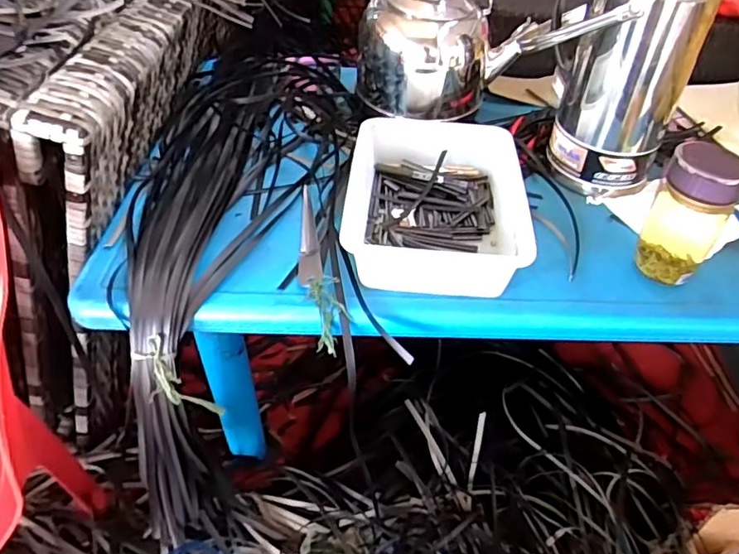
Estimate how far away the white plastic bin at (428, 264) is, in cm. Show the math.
Edge pixels: (339, 231), (535, 231)
True span ≈ 24.7 cm
Span in the image = 535 - 339 = 196 px
Focal length ≈ 550 px
Distance from the camera = focal length × true span / span in the image = 550 × 24.7 / 196 = 69.3 cm
